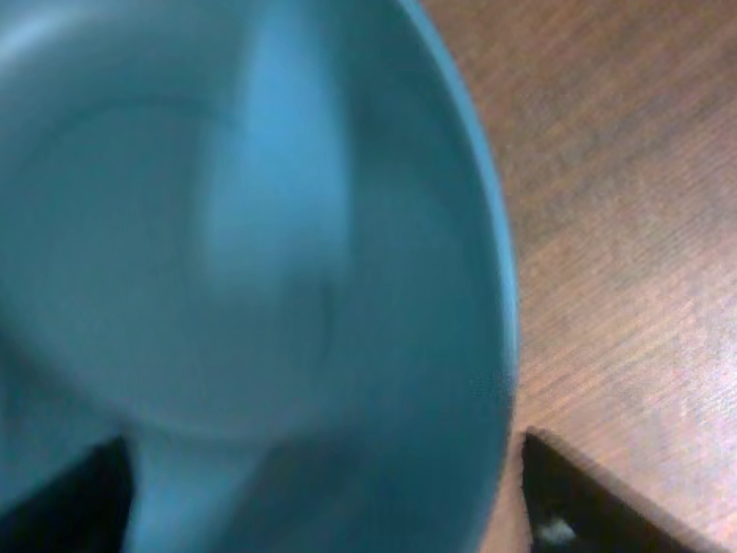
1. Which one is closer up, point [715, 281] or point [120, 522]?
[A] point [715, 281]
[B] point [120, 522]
B
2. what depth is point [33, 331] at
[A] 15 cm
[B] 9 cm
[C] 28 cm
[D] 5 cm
A
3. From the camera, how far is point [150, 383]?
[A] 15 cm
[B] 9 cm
A
